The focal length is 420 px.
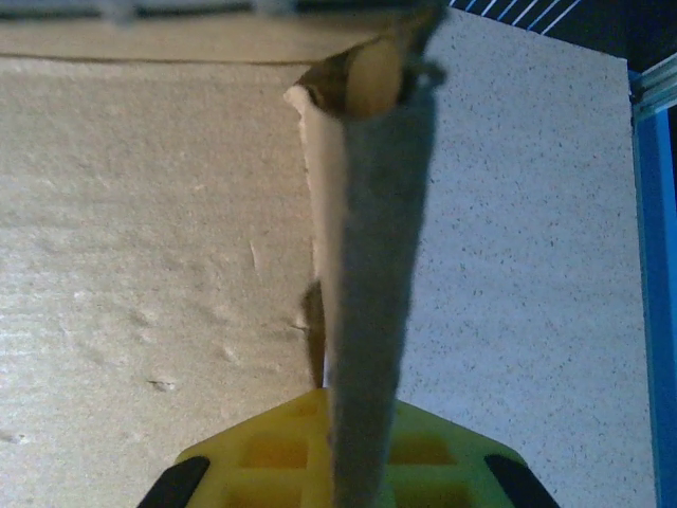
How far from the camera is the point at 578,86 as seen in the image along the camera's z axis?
437 mm

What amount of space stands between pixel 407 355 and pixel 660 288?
12.18 inches

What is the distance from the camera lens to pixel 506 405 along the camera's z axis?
1.173ft

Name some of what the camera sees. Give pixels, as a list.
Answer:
- flat panel [147,233]

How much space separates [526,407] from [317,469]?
0.359m

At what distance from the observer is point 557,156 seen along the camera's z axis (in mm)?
415

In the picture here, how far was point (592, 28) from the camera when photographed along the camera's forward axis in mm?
423

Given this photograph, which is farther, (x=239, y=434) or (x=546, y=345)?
(x=546, y=345)

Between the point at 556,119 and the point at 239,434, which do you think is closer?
the point at 239,434

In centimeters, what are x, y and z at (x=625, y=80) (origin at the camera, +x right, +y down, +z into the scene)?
(32.1, -19.9, 46.0)

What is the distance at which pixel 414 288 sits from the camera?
35.0 centimetres

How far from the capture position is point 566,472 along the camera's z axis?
1.197 feet

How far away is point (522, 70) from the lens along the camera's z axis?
1.373 feet

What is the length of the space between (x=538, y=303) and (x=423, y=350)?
0.127 m

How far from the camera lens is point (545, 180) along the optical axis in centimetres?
40.6

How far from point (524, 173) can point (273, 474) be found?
1.327 feet

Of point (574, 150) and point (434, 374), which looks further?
point (574, 150)

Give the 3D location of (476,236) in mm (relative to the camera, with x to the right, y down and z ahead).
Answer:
(123, -20, 374)
